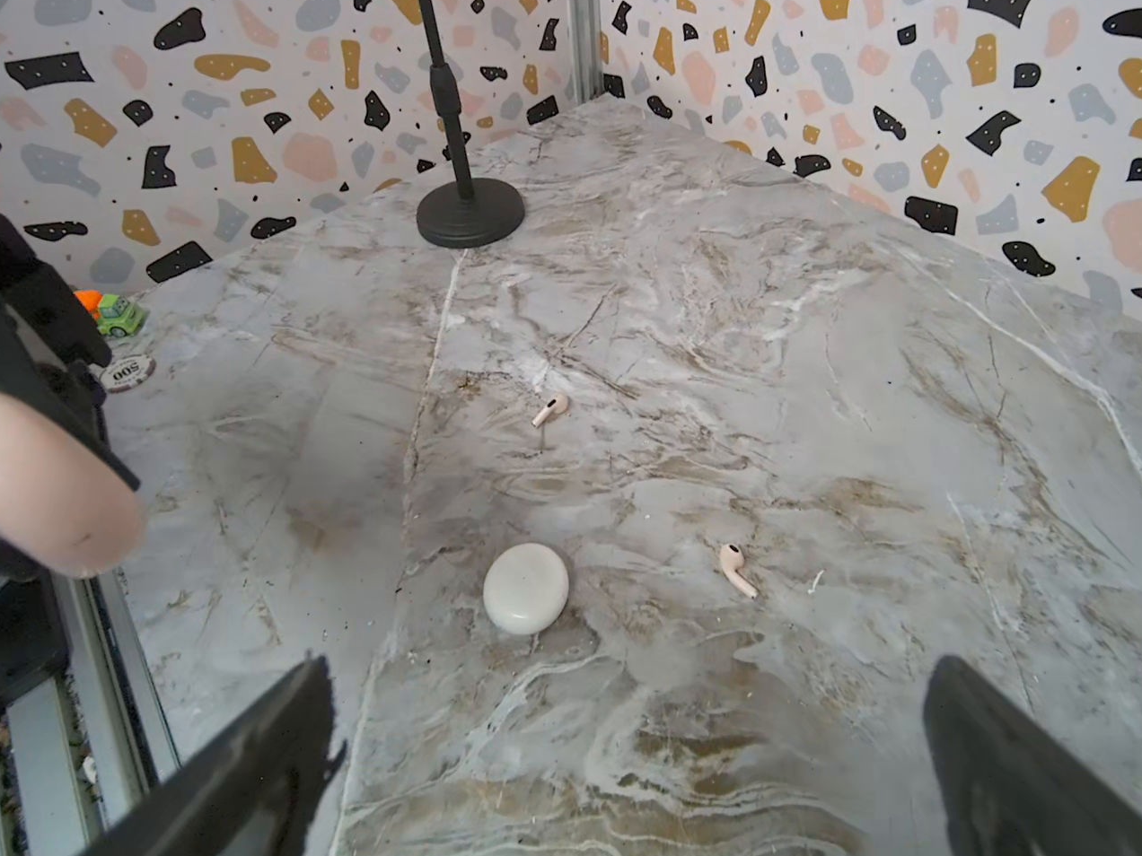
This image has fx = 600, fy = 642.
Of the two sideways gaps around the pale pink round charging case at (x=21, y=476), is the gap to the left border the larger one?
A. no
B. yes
A.

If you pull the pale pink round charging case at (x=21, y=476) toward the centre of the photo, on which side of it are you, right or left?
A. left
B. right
B.

